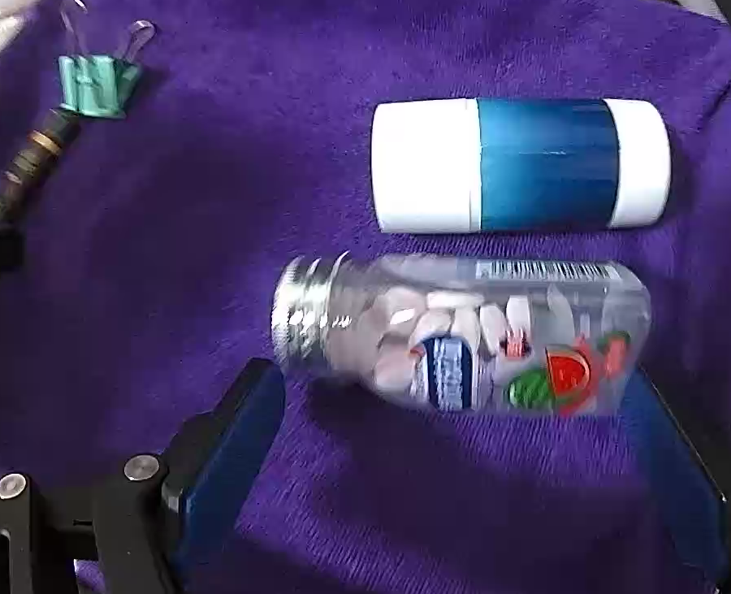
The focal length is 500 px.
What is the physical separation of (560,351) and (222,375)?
95mm

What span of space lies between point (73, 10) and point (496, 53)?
22.4cm

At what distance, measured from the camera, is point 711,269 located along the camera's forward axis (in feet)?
0.339

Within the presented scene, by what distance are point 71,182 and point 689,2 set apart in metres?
0.250

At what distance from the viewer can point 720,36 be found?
4.22 inches

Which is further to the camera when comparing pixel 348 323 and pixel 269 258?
pixel 269 258

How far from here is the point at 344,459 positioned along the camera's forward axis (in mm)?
128

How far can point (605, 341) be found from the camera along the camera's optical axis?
3.60 inches

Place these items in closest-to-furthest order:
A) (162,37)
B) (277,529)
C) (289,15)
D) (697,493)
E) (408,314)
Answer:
(697,493)
(408,314)
(277,529)
(289,15)
(162,37)

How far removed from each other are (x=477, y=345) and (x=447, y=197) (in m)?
0.038

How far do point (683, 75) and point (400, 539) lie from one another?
0.154 meters

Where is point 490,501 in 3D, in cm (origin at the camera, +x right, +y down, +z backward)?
(2.9, 5.3, -11.6)

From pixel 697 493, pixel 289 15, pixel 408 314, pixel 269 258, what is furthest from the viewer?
pixel 289 15

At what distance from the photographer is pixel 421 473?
4.83 inches

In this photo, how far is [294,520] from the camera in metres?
0.125

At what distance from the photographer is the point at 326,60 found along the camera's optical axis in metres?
0.172

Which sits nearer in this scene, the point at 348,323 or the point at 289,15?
the point at 348,323

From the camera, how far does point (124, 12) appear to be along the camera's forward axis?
19.8 centimetres

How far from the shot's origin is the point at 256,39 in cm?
18.3

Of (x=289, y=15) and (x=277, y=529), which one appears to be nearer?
(x=277, y=529)

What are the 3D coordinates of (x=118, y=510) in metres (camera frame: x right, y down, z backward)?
(-0.041, 0.035, -0.069)

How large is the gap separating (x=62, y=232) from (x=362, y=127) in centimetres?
12.9

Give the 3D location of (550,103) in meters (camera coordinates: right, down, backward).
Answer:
(0.046, -0.049, -0.113)
